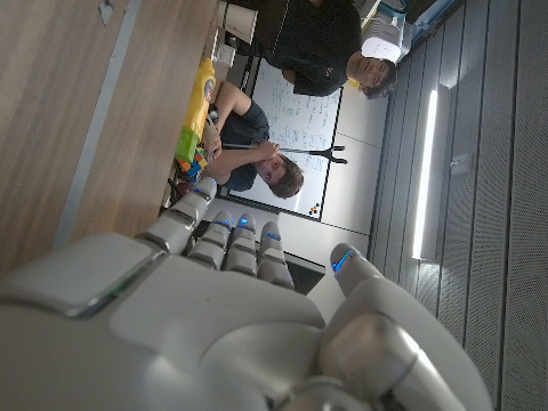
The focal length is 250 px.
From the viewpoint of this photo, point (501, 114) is 1.5 m away.
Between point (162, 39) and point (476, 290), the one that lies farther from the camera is point (476, 290).
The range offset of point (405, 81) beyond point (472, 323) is 1.2 m.
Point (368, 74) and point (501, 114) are 0.9 m apart.
